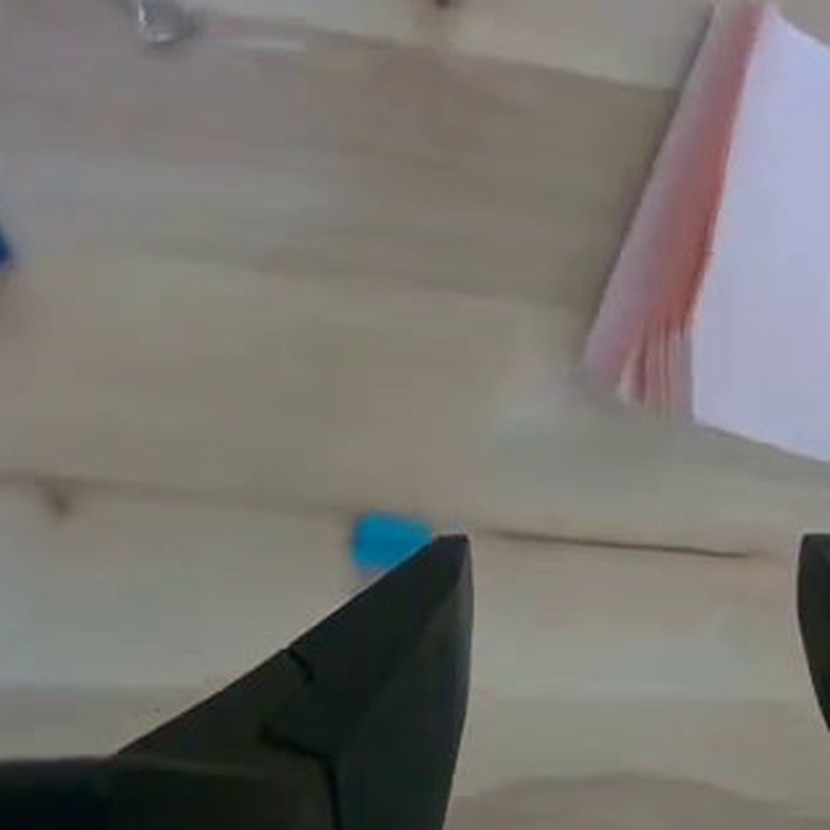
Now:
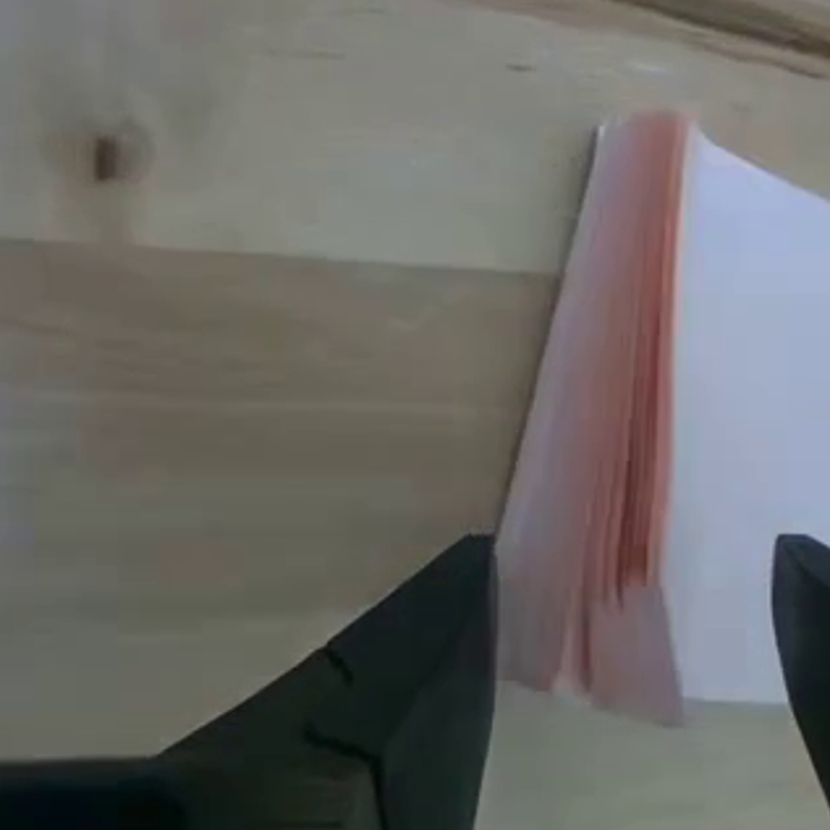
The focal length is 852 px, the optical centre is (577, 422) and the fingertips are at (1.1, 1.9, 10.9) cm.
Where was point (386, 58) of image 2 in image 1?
out of view
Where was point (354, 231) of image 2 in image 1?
[574, 51]
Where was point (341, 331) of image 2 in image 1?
[556, 118]
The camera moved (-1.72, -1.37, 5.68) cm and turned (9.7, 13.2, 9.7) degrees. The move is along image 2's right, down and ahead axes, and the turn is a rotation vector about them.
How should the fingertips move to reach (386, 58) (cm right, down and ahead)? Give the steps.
Same point in image 1: out of view, so can't triangulate
Estimated depth ≈ 10.5 cm
Right of the camera = (x − centre x) × depth ÷ focal length = (386 − 577) × 10.5 ÷ 852 = -2.4 cm
Down from the camera = (y − centre y) × depth ÷ focal length = (58 − 422) × 10.5 ÷ 852 = -4.5 cm
From the fingertips = (right, down, depth) − fingertips = (-2.4, -4.5, 10.5) − (1.1, 1.9, 10.9) = (-3.5, -6.4, -0.4) cm
Between the fingers? no
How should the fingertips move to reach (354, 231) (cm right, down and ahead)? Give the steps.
Same point in image 1: (574, 51)
Lens distortion: small, but there's too little parallax to triangulate reliably
Estimated depth ≈ 10.6 cm
Right of the camera = (x − centre x) × depth ÷ focal length = (354 − 577) × 10.6 ÷ 852 = -2.8 cm
Down from the camera = (y − centre y) × depth ÷ focal length = (231 − 422) × 10.6 ÷ 852 = -2.4 cm
From the fingertips = (right, down, depth) − fingertips = (-2.8, -2.4, 10.6) − (1.1, 1.9, 10.9) = (-3.9, -4.3, -0.3) cm
Between the fingers? no
